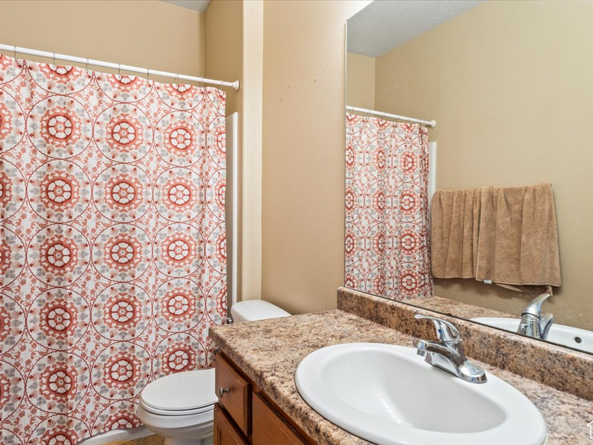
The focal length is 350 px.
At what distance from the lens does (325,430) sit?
1.91 feet

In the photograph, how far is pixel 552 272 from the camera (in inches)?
31.0

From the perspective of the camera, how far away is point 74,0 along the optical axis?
2219mm

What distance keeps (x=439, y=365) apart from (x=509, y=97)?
2.10 feet

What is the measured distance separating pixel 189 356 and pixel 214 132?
1.22 metres

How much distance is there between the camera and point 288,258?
1.76 m

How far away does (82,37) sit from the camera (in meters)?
2.25

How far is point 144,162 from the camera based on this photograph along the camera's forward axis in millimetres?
1762

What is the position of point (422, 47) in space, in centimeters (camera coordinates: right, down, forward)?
(37, -52, 106)

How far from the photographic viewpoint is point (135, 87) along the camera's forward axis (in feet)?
5.68

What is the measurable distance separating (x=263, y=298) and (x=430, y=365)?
4.35 feet

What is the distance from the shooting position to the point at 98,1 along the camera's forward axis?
228 centimetres

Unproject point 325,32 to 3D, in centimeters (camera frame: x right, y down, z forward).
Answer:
(12, -78, 147)

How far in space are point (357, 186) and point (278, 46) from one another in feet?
3.24

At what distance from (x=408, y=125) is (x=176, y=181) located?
1222 millimetres

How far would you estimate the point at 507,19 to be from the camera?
0.86 meters

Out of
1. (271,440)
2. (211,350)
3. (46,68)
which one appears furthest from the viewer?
(211,350)

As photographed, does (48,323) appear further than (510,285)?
Yes

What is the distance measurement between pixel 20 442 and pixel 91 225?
1.03m

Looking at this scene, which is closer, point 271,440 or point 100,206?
point 271,440

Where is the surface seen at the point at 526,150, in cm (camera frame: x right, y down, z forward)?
(52, -16, 82)

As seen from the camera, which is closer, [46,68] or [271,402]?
[271,402]

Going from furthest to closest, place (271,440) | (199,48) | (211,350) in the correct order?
(199,48) > (211,350) > (271,440)
